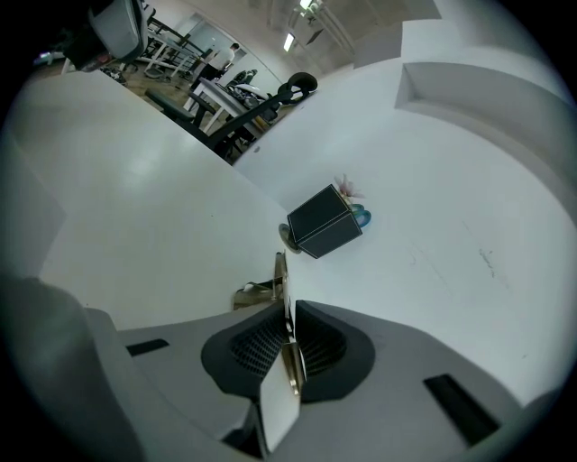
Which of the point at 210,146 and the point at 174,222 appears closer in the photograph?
the point at 174,222

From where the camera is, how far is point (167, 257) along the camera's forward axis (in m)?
0.09

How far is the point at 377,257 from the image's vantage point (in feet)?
0.78

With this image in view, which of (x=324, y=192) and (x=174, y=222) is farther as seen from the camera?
(x=324, y=192)

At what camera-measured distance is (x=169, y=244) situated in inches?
3.89

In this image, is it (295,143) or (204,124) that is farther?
(204,124)

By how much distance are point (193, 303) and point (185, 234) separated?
0.222ft

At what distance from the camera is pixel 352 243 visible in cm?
28.3

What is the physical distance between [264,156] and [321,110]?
287 mm

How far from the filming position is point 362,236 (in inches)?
10.81

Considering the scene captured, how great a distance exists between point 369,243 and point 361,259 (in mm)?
38

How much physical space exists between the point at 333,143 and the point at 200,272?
62.0 cm

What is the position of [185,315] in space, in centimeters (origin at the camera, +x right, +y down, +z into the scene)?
(-8.2, 6.5, 8.1)

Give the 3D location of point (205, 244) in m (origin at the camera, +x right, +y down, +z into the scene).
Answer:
(-0.090, 0.013, 0.132)

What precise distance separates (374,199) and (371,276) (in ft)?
0.60

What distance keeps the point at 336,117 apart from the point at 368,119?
0.483 ft

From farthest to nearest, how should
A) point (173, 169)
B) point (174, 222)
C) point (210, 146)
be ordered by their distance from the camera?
point (210, 146) > point (173, 169) > point (174, 222)

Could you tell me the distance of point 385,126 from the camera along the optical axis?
378 mm

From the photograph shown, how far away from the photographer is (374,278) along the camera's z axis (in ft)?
0.73

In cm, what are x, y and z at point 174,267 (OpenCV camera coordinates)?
(-9.8, 3.0, 9.4)

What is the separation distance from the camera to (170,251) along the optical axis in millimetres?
98

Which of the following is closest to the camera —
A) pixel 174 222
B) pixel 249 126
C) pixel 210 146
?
pixel 174 222

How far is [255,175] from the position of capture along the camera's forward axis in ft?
1.85
